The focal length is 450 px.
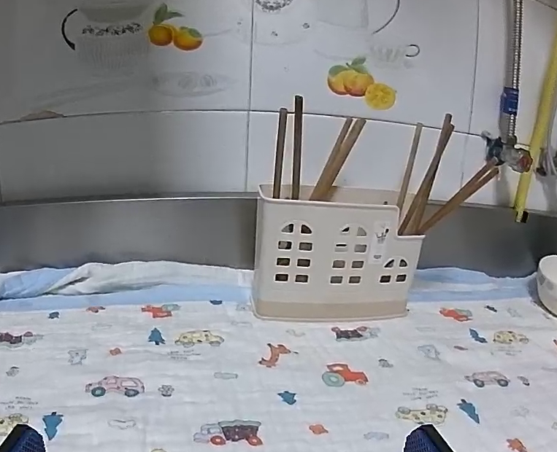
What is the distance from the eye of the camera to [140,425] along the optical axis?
32.6cm

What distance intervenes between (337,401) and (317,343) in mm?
94

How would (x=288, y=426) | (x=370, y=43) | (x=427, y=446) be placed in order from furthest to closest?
(x=370, y=43), (x=288, y=426), (x=427, y=446)

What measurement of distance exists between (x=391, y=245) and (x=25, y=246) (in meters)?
0.46

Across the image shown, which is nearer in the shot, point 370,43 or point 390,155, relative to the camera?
point 370,43

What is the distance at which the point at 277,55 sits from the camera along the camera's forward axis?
546 millimetres

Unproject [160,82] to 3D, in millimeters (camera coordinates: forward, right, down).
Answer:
(525, -139, -181)

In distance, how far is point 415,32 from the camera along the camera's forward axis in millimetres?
569

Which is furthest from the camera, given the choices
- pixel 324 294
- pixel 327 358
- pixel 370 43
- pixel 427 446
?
pixel 370 43

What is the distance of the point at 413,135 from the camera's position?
0.62 m

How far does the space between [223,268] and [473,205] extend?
15.77 inches

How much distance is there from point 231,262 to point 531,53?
22.87 inches

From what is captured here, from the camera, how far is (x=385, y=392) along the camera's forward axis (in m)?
0.40

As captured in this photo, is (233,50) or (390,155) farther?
(390,155)

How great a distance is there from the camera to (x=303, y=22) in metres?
0.54

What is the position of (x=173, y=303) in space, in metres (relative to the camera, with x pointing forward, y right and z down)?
(0.520, -0.125, 0.092)

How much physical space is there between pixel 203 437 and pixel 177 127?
0.38 metres

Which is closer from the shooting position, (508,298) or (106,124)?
(106,124)

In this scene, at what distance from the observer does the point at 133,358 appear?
412mm

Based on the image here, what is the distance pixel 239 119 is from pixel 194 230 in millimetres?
153

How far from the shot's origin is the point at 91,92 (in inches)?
20.04

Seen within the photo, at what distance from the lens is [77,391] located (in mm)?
355

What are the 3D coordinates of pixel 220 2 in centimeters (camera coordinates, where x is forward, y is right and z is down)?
(50.8, -6.2, -28.1)
